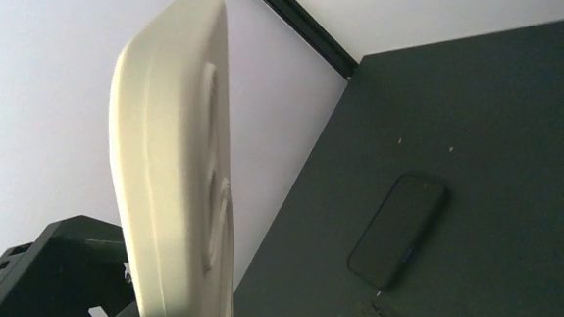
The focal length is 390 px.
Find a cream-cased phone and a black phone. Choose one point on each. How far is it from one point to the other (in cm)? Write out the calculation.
Cream-cased phone: pixel (170, 144), depth ≈ 6.1 cm
Black phone: pixel (414, 201), depth ≈ 47.9 cm
Gap across the image ≈ 22.4 cm
Depth gap = 47.9 − 6.1 = 41.8 cm
Total distance = √(gap across the image² + depth gap²) = √(22.4² + 41.8²) = 47.4 cm
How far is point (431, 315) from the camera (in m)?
0.41
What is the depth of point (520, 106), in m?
0.44
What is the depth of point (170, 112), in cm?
6.1
